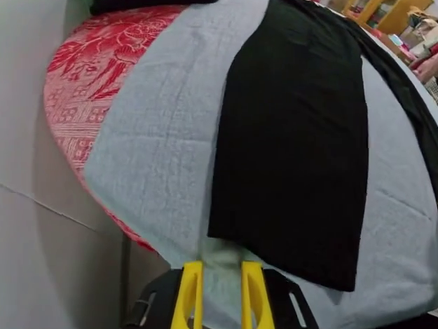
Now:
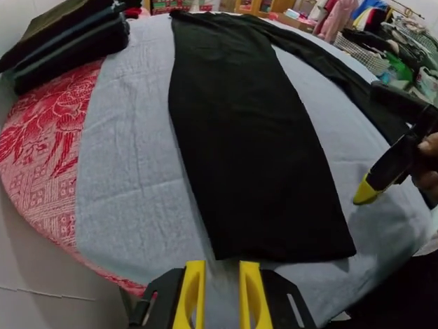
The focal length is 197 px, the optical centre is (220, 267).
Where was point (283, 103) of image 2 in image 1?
[347, 112]
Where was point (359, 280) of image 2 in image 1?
[343, 319]
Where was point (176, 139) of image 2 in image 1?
[222, 103]
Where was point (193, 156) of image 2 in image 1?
[230, 125]
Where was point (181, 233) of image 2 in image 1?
[186, 196]
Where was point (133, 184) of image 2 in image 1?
[160, 131]
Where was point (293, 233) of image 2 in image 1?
[299, 243]
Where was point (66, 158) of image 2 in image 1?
[109, 85]
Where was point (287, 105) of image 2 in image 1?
[350, 116]
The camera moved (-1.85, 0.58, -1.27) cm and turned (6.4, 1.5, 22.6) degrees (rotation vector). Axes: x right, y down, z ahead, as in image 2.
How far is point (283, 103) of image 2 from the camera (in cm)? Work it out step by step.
Same point in image 1: (347, 112)
Lens distortion: too large to triangulate
Estimated depth ≈ 25.9 cm
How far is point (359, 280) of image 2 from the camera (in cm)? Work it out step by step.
Same point in image 1: (343, 319)
Lens distortion: too large to triangulate
Estimated depth ≈ 22.6 cm
